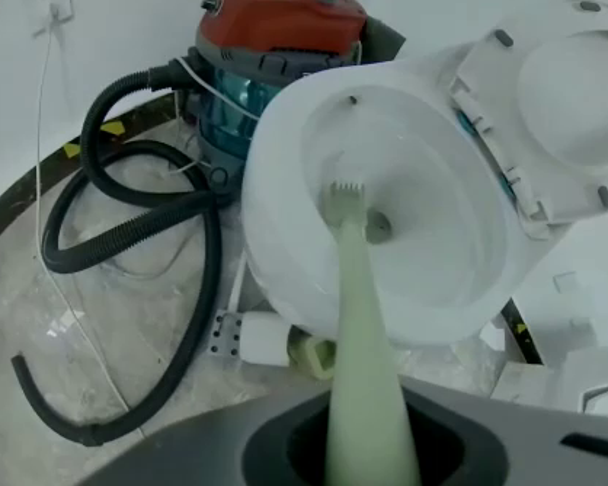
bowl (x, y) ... (278, 240)
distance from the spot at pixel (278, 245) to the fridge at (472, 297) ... no fridge in view
